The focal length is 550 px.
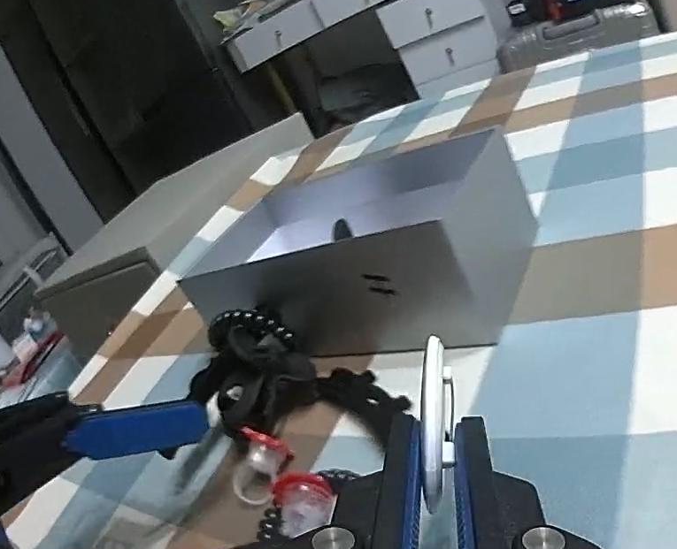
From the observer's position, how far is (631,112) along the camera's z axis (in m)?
0.358

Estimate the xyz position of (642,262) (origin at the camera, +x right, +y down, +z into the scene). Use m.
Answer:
(0.135, -0.006, 0.218)

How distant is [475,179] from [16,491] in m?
0.220

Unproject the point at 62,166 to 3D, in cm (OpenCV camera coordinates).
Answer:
(-159.5, -60.9, 279.4)

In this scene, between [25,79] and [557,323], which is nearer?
[557,323]

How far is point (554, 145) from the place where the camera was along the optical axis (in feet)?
1.215

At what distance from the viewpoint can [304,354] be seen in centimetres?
29.7

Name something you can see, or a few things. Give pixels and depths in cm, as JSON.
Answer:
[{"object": "box", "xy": [371, 246], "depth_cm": 22.6}]

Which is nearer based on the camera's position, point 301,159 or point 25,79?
point 301,159

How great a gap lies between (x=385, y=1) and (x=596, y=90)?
4.721ft

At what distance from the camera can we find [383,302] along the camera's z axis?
242 millimetres

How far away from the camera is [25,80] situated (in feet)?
8.281

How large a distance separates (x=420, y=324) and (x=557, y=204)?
0.409 feet

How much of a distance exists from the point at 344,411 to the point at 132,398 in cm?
20.9

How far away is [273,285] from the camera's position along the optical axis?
0.891 feet

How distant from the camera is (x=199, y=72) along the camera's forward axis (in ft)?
6.745

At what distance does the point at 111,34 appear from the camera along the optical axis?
2113 millimetres

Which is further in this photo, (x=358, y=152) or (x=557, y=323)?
(x=358, y=152)
